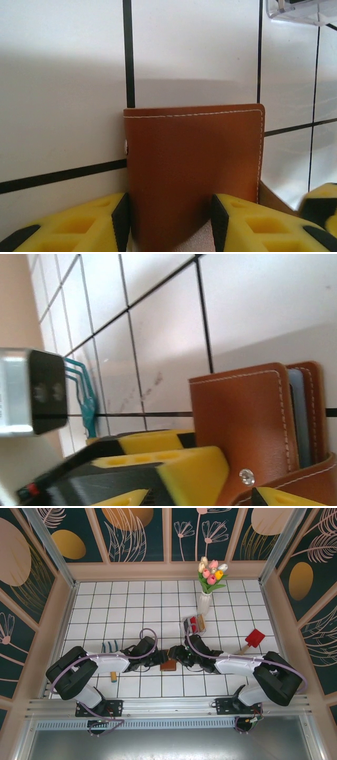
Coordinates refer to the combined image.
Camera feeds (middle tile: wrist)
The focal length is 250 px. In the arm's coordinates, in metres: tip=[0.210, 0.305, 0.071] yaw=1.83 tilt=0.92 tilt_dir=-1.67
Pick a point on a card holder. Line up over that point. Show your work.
Card holder: pixel (248, 419)
Going straight down, the gripper lands at: (266, 471)
Error right in the picture ≈ -0.011 m
Error up in the picture ≈ 0.024 m
Picture right, in the arm's axes = (cos(yaw), sin(yaw)) = (cos(1.83), sin(1.83)) = (-0.256, 0.967)
Picture up, in the arm's axes = (-sin(yaw), cos(yaw)) = (-0.967, -0.256)
Move = error right × picture right + error up × picture up = -0.011 × (-0.256, 0.967) + 0.024 × (-0.967, -0.256) = (-0.020, -0.017) m
New position = tip + move = (0.210, 0.305) + (-0.020, -0.017) = (0.190, 0.288) m
Length of the move = √((-0.020)² + (-0.017)²) = 0.026 m
Already lined up (within 0.02 m)? 0.026 ≥ 0.02, so no
